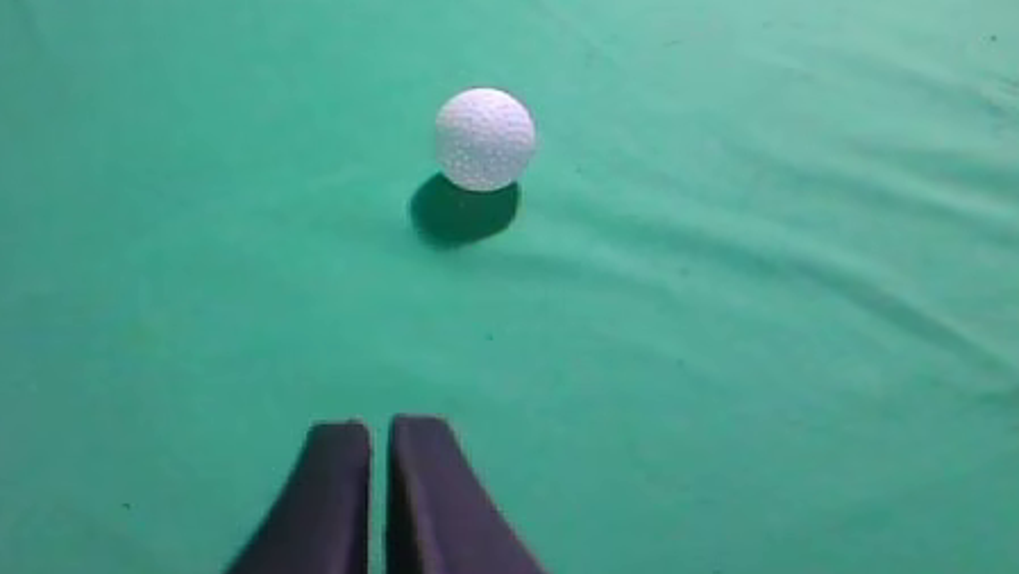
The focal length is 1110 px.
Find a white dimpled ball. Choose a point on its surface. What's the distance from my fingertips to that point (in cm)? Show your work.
Where the fingertips would meet: at (384, 505), depth ≈ 12.0 cm
White dimpled ball: at (486, 125), depth ≈ 41.7 cm
Ahead = object depth − fingertip depth = 41.7 − 12.0 = 29.7 cm
Right of the fingertips ≈ 4.4 cm
Down from the fingertips ≈ -6.4 cm
Distance = √(ahead² + right² + down²) = √(29.7² + 4.4² + (-6.4)²) = 30.7 cm
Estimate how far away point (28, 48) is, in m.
0.542
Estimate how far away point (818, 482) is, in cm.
34.3
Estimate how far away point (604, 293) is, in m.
0.403
